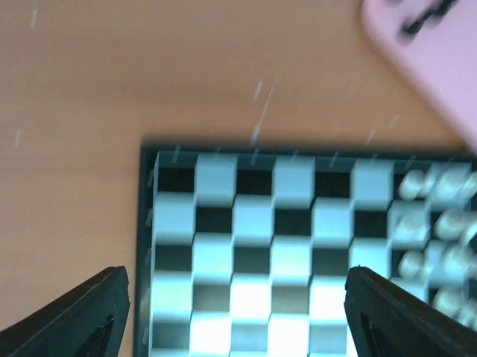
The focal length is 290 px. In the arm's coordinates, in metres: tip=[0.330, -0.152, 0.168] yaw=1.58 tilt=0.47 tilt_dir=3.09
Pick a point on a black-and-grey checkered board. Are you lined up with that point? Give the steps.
Black-and-grey checkered board: at (258, 233)
Where the gripper would land: (232, 229)
Gap right in the image ≈ 0.021 m
Gap up in the image ≈ -0.003 m
Image right, in the arm's axes = (cos(yaw), sin(yaw)) = (cos(1.58), sin(1.58)) = (-0.009, 1.000)
Image up, in the arm's axes = (-sin(yaw), cos(yaw)) = (-1.000, -0.009)
Move = gap right · image right + gap up · image up = 0.021 · (-0.009, 1.000) + (-0.003) · (-1.000, -0.009) = (0.003, 0.021) m
New position = tip + move = (0.330, -0.152) + (0.003, 0.021) = (0.333, -0.131) m
Length of the move = √(0.003² + 0.021²) = 0.021 m
Lined up (within 0.02 m)? 0.021 ≥ 0.02, so no
